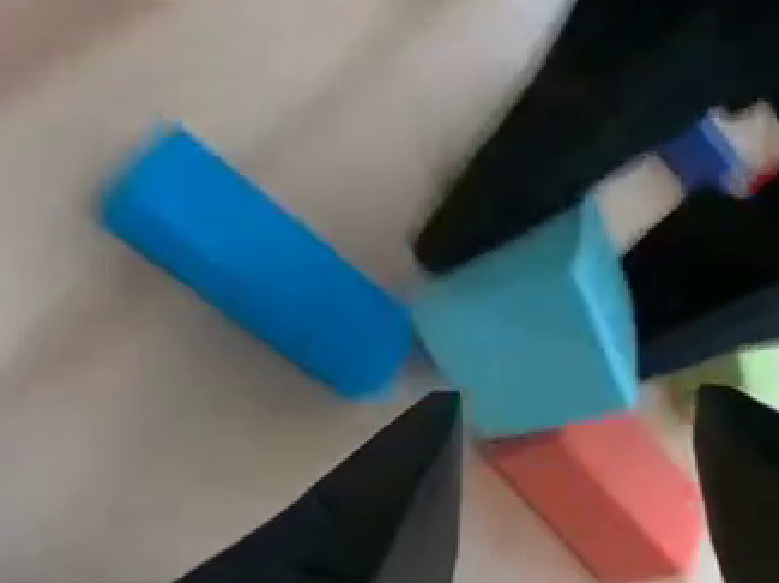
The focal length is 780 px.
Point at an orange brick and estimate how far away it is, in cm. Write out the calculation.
Pixel: (593, 471)
Edge pixels: (557, 532), (656, 441)
Size in the image = sqrt((656 - 557)^2 + (532 - 441)^2) = 134 px
Actual size: about 3.9 cm
Distance = focal length * actual size / size in the image = 780 * 3.9 / 134 = 22.7 cm
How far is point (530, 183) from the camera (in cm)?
12.2
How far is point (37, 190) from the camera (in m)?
0.162
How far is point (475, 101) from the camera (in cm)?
27.9
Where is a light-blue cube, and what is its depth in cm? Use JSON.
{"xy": [523, 317], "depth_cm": 12.0}
